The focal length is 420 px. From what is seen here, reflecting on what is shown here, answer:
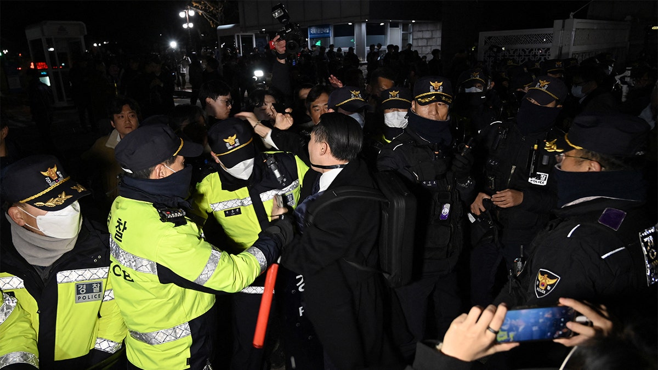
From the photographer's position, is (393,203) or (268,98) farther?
(268,98)

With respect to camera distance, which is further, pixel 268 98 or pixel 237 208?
pixel 268 98

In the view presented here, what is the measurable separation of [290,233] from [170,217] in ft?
2.19

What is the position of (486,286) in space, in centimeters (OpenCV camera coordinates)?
(153, 99, 412)

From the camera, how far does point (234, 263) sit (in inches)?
88.1

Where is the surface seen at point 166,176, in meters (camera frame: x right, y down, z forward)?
(-0.88, -0.05, 2.30)

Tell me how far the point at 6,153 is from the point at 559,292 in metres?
4.90

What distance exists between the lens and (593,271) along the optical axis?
72.0 inches

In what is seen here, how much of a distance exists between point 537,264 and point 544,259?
0.06 metres

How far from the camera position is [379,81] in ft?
18.4

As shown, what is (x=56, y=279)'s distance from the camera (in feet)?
7.37

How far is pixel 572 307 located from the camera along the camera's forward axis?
1.37 m

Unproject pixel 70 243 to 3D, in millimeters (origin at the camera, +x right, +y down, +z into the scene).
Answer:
(-1423, 323, 2324)

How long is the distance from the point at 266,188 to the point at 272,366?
1699 mm

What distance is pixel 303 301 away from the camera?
3.00 meters

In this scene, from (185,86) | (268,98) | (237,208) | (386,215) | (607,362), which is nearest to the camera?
(607,362)

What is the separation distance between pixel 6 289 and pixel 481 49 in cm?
1293

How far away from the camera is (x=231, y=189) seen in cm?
300

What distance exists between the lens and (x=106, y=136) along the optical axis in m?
4.45

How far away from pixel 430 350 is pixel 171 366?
5.36 ft

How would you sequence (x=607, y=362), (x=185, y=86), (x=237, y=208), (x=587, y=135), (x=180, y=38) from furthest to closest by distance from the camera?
(x=180, y=38)
(x=185, y=86)
(x=237, y=208)
(x=587, y=135)
(x=607, y=362)

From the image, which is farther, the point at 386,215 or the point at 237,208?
the point at 237,208

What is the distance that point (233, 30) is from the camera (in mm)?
28594
